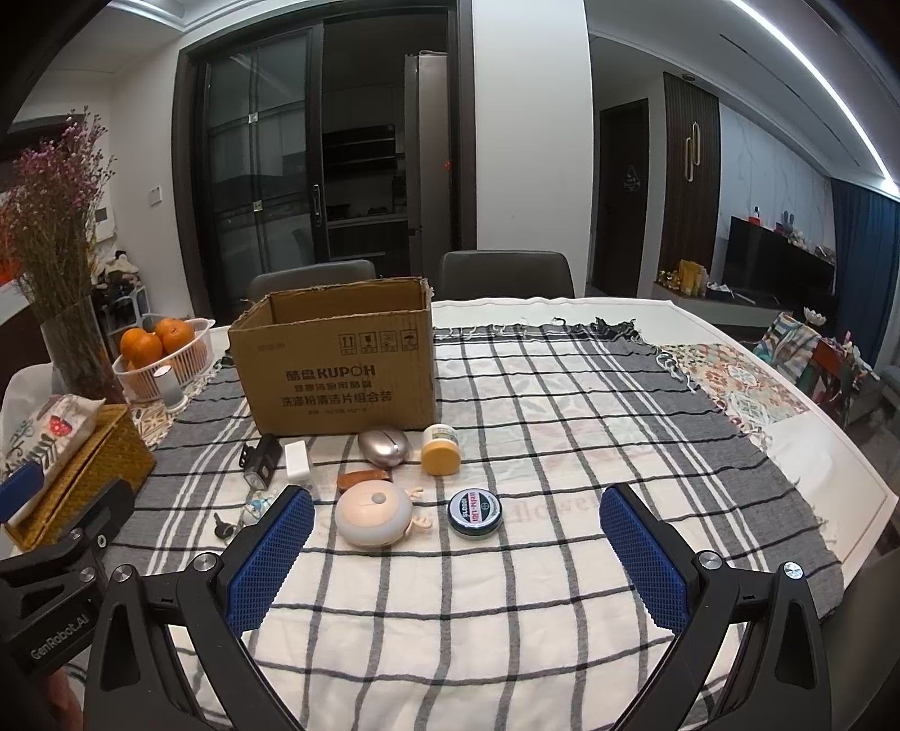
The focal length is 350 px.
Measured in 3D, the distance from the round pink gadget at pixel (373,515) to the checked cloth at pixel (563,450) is 9 in.
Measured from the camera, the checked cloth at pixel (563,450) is 15 in away.
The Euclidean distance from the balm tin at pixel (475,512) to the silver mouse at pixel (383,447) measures 5 in.
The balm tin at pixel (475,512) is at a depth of 11 in.
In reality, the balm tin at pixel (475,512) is 2 in wide.
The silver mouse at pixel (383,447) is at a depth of 14 in.
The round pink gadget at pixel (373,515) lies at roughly 11 in from the camera.
